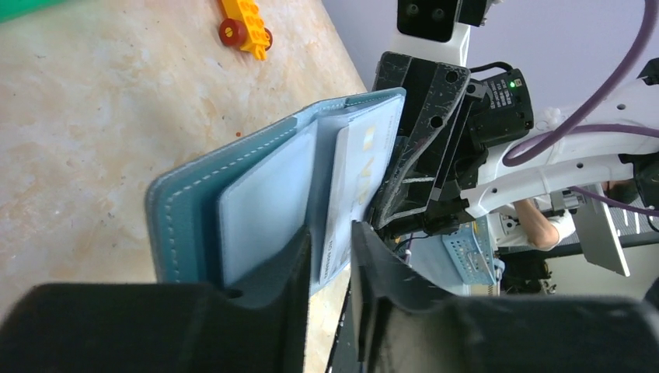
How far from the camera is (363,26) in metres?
0.69

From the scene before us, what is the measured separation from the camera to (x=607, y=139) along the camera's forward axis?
342 mm

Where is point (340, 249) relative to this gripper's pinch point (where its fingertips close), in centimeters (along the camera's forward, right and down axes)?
(2.1, 0.3, 1.2)

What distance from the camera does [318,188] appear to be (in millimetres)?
136

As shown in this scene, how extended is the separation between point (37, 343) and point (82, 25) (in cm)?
28.2

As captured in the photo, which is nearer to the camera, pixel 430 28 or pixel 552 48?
pixel 430 28

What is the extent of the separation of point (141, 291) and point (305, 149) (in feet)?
0.30

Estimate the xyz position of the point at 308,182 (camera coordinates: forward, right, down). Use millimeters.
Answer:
(130, -10, -2)

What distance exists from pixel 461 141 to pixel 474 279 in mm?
716

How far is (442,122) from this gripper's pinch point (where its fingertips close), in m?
0.12

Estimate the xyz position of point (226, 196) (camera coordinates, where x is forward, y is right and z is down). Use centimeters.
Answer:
(8.7, -2.8, 0.3)

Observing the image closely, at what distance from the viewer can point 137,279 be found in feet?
0.72

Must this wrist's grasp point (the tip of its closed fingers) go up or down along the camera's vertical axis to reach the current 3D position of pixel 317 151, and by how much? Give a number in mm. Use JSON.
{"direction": "up", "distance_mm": 33}

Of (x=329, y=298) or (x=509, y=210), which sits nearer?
(x=329, y=298)

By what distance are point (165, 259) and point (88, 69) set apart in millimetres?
220

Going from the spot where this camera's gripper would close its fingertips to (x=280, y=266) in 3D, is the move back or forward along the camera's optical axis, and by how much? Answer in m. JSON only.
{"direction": "back", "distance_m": 0.055}

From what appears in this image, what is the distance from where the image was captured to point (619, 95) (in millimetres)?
338

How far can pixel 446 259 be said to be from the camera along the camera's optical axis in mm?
890

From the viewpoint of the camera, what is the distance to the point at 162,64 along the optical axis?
28.2cm

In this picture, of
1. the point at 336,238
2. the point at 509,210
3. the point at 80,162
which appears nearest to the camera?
the point at 336,238

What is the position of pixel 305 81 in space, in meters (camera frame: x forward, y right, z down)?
(0.492, -0.043, -0.153)

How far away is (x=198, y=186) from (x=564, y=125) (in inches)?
14.88

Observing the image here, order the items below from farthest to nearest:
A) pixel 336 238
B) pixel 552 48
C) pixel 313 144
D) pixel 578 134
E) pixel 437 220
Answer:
pixel 552 48 → pixel 437 220 → pixel 578 134 → pixel 336 238 → pixel 313 144

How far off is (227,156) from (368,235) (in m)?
0.06

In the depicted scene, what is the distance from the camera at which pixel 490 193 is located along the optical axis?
46.7 cm

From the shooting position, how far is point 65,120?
0.21m

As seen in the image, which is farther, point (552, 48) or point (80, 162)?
point (552, 48)
